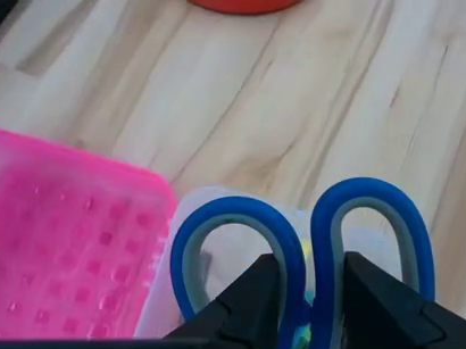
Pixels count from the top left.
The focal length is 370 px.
To slide the bright pink textured lid located at <21, 263> until it touches the small blue-handled scissors located at <292, 259>, which way, left or right, must the bright pink textured lid located at <21, 263> be pushed as seen in the image?
Answer:
right
Pulling a string tight with the small blue-handled scissors located at <292, 259> as the anchor and the bright pink textured lid located at <21, 263> as the far end, which way does it stretch in the image, right or left?
Answer:
left
If this were one lens of a stereo pair, which would show the larger disparity between left and right images: the small blue-handled scissors located at <292, 259> or the bright pink textured lid located at <21, 263>?
Answer:
the small blue-handled scissors
